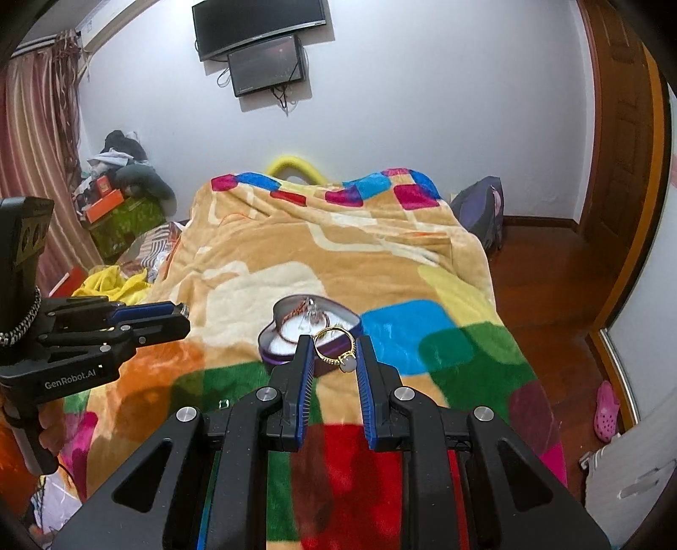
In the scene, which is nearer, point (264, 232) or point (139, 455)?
point (139, 455)

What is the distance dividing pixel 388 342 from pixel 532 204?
1778mm

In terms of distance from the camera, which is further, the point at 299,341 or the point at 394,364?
the point at 394,364

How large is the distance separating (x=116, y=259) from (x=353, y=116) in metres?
1.778

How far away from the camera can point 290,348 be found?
224 mm

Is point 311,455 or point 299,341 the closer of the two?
point 299,341

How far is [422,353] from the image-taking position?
0.232 m

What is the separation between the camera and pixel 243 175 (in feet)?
2.564

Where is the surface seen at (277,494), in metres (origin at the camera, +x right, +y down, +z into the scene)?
(-0.038, 0.156, 0.139)

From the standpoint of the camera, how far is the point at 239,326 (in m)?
0.305

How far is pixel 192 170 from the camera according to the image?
4.712 ft

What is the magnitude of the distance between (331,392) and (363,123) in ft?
4.485

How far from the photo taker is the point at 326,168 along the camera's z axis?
1.387 meters

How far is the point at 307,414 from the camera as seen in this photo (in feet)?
0.258

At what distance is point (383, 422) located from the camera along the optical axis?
69 mm

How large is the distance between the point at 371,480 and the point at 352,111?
1.448 meters

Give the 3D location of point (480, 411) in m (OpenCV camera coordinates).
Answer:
(0.047, 0.041, 0.063)

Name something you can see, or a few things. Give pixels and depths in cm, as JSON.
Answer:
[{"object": "yellow cloth", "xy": [110, 286], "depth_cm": 58.2}, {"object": "pale stone", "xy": [348, 363], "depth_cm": 11.3}]
